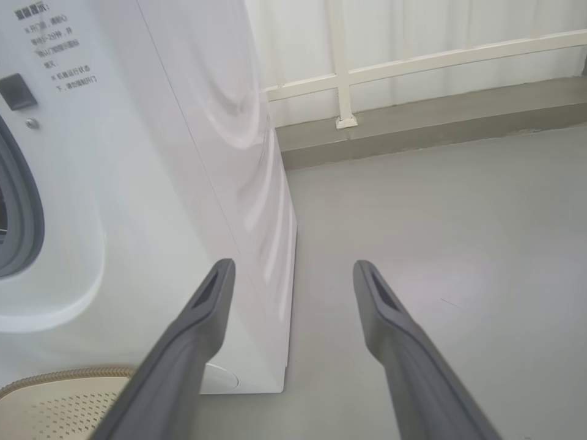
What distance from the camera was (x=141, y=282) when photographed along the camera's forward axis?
0.939ft

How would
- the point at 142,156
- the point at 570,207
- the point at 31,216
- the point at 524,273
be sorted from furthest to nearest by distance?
the point at 570,207 → the point at 524,273 → the point at 31,216 → the point at 142,156

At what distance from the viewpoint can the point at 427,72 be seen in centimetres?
112.4

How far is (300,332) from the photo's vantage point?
0.536 m

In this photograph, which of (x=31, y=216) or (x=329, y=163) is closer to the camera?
(x=31, y=216)

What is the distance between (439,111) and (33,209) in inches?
44.51

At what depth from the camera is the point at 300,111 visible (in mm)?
1190

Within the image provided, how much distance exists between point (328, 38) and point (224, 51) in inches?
31.48

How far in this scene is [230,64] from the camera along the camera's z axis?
1.318 ft

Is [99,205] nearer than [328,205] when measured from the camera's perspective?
Yes

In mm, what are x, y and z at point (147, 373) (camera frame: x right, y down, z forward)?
(-32, 33, 62)

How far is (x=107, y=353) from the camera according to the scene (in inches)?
14.67

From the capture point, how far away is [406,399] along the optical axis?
0.215ft

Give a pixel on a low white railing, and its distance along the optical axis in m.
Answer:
(444, 55), 0.999 m

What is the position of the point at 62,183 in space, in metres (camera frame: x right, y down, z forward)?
(-0.193, -0.031, 0.246)

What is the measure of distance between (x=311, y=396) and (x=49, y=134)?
0.447 metres

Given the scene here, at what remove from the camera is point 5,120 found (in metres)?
0.218

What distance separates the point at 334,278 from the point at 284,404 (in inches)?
10.56
